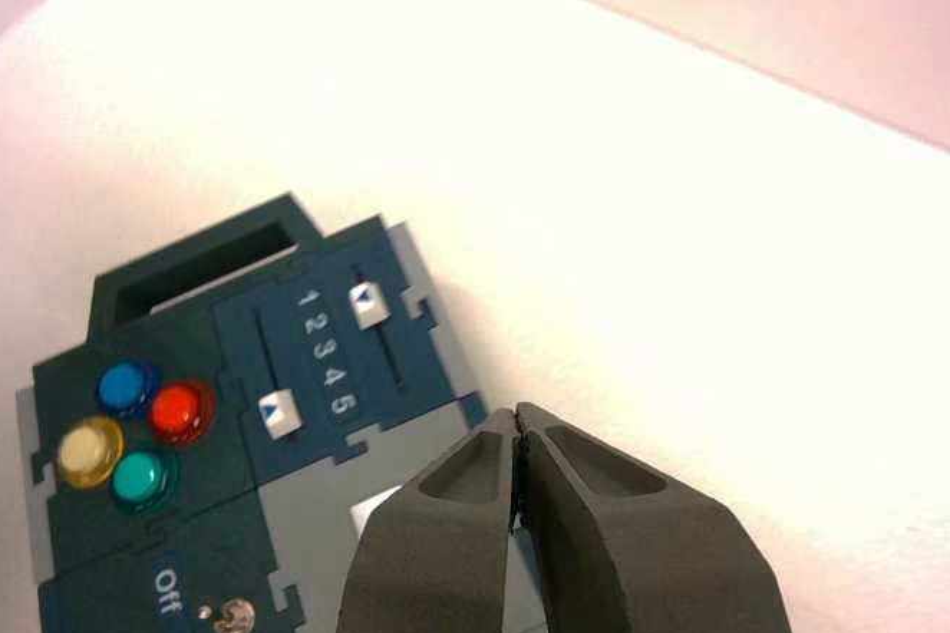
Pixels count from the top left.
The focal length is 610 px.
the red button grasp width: 27mm
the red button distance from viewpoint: 284mm
